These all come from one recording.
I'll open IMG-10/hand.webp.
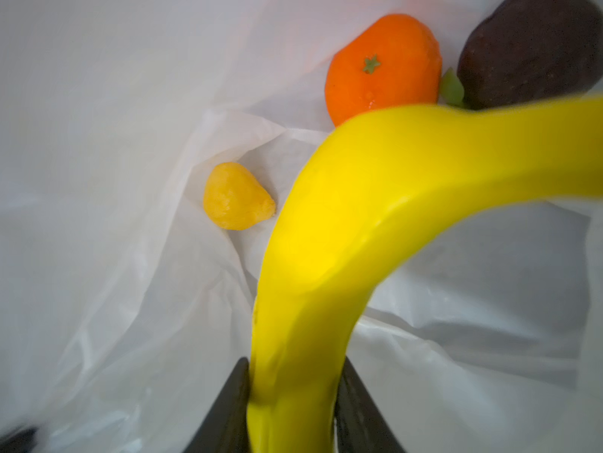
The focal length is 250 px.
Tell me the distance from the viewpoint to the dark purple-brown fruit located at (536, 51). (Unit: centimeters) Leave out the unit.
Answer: 12.3
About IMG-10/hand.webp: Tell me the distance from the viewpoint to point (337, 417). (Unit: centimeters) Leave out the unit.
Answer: 8.2
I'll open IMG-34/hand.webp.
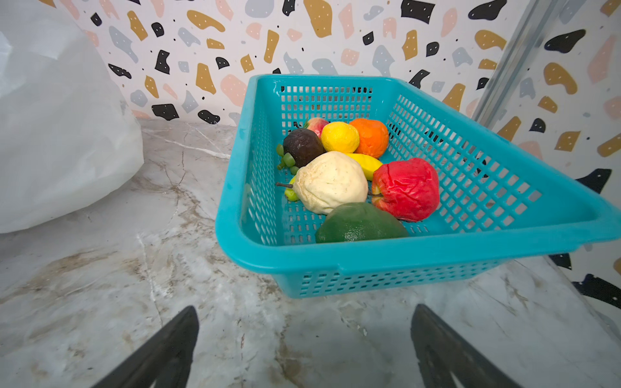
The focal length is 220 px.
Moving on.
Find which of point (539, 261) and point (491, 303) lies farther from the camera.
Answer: point (539, 261)
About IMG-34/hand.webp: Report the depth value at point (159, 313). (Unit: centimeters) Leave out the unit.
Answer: 18.3
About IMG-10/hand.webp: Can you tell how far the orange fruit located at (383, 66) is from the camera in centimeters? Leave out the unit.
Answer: 14.6
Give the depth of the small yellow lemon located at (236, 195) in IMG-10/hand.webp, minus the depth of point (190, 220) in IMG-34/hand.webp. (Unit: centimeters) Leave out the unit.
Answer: -6.1
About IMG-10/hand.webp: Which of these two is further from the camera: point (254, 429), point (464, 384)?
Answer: point (464, 384)
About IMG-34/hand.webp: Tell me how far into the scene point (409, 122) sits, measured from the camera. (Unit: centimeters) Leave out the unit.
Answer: 34.1
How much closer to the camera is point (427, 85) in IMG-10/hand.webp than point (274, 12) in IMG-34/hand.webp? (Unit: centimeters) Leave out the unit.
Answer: 23.3
